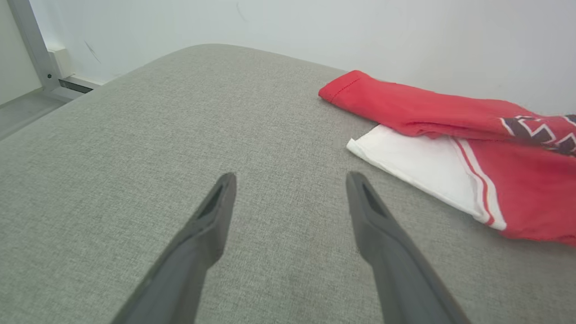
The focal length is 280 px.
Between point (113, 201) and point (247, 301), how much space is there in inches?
4.79

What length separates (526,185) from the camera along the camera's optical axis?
0.755 ft

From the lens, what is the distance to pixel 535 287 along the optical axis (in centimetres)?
17.8

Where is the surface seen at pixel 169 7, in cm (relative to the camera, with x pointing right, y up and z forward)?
(-28.3, 37.0, 65.7)

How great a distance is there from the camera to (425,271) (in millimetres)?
64

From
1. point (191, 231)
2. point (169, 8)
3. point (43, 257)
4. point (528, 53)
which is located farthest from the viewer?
point (169, 8)

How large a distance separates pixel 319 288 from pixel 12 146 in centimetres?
29.1

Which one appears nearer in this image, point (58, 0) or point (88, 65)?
point (58, 0)

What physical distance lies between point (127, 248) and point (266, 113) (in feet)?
0.595

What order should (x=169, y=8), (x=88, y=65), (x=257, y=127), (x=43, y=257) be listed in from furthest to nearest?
(x=88, y=65) > (x=169, y=8) > (x=257, y=127) > (x=43, y=257)

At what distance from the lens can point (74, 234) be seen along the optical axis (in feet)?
0.574

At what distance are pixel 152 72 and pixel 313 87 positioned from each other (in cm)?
21.1

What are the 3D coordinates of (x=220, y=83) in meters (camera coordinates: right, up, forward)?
(-0.083, 0.096, 0.340)

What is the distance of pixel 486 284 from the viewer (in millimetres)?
176

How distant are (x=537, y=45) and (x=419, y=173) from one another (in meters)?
0.521

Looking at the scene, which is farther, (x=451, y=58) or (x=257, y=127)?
(x=451, y=58)

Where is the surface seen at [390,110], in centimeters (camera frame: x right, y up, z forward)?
(10.8, 5.4, 28.9)

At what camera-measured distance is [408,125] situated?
0.922 feet

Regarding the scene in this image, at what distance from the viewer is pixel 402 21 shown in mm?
558

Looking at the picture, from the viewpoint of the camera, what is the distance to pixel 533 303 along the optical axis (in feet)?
0.557

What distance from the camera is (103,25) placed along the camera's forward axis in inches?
28.37

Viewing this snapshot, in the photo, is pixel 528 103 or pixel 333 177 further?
pixel 528 103

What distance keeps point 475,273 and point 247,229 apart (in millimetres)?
161
